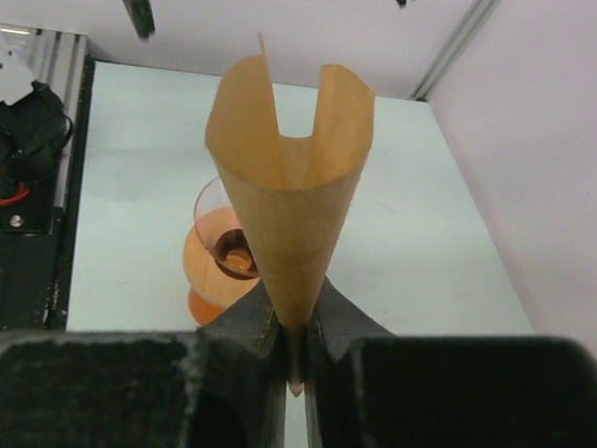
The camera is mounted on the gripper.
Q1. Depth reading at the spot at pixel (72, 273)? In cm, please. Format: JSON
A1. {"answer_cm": 51.0}

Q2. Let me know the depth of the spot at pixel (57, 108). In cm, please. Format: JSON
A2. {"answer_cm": 48.4}

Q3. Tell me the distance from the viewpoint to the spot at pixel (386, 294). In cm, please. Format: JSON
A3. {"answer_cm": 63.3}

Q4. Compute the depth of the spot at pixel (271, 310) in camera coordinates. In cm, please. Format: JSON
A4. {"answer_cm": 9.4}

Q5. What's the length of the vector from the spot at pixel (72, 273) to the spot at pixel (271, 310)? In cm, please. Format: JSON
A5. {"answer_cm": 50.3}

